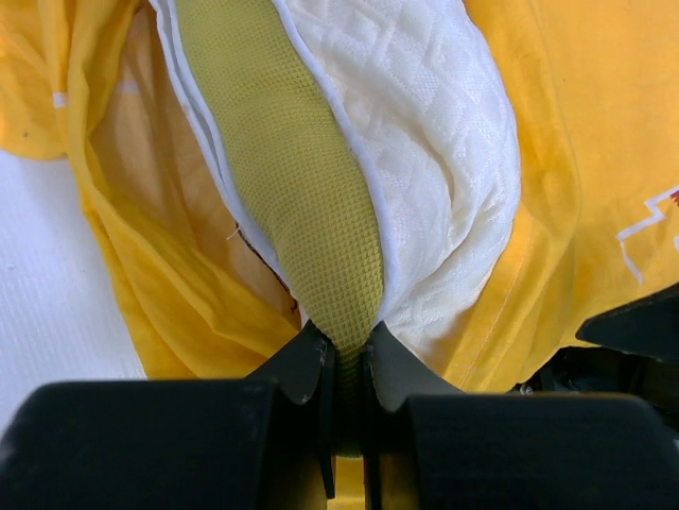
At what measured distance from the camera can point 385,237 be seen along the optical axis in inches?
4.36

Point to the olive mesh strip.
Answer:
[308, 213]

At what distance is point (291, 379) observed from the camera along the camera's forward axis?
0.259ft

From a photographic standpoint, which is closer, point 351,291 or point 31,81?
point 351,291

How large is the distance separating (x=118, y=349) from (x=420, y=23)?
227 millimetres

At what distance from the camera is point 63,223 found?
0.222 metres

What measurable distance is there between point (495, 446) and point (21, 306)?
0.845 ft

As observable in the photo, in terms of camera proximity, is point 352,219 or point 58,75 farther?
point 58,75

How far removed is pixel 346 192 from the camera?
11.3cm

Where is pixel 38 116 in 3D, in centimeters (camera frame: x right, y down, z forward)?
(-15.4, -7.0, 20.6)

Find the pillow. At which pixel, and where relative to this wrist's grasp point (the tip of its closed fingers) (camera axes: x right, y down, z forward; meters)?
[424, 138], offset (0.026, -0.058, -0.011)

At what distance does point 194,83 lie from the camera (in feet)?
0.430

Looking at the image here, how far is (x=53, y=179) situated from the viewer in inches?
8.61

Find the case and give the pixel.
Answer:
(573,128)

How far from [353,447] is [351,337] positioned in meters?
0.031

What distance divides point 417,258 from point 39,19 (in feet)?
0.701

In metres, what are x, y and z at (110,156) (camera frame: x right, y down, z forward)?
(-0.119, -0.050, 0.209)

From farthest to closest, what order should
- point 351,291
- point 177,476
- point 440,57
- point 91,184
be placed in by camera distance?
point 91,184 > point 440,57 > point 351,291 > point 177,476

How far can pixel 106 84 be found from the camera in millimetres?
206

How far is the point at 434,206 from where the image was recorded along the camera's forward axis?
133mm
